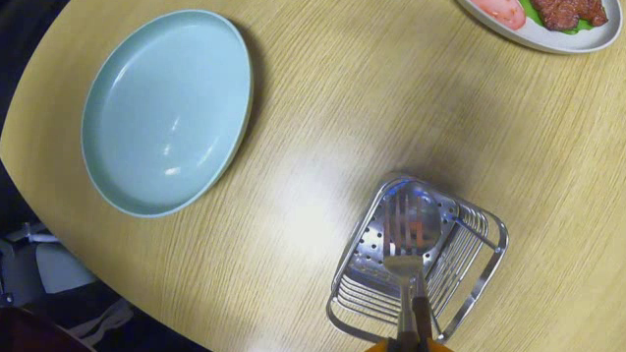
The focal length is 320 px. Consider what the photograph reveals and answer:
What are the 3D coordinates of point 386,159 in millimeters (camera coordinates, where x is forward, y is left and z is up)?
(252, -58, 15)

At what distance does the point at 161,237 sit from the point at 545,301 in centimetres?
38.6

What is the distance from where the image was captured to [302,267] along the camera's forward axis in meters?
0.270

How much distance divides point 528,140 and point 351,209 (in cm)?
16.7

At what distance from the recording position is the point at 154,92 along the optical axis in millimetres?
283

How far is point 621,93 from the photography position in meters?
0.200

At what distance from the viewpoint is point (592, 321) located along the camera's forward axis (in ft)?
0.694

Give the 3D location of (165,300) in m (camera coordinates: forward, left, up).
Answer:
(0.300, 0.171, -0.141)

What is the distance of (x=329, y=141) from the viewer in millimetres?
261

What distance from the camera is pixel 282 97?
266 millimetres

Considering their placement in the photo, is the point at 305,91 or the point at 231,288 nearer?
the point at 305,91

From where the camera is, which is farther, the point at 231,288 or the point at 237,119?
the point at 231,288

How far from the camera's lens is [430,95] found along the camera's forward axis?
24.3cm

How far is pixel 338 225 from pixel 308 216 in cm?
2.7

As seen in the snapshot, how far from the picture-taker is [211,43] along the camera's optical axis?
266 millimetres

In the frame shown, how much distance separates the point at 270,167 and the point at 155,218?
0.138m

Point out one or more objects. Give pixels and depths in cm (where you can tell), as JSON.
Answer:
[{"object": "wooden table", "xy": [381, 90], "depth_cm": 25.1}, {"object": "wire holder", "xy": [448, 264]}, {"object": "blue plate", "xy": [166, 111], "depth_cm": 28.1}, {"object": "spoon", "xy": [413, 223]}]
